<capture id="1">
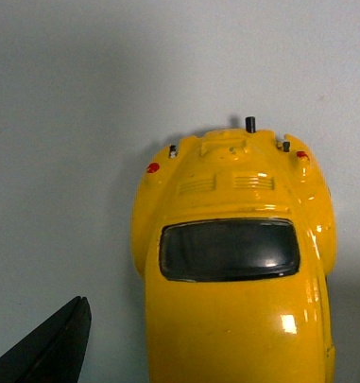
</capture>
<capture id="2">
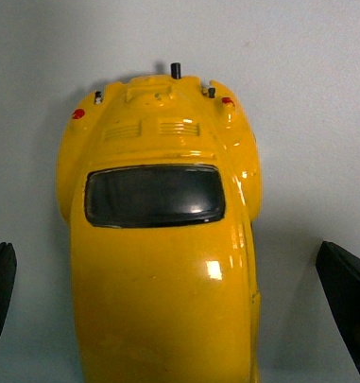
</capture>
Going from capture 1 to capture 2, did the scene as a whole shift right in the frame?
No
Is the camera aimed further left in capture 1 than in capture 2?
Yes
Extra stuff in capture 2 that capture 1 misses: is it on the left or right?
Right
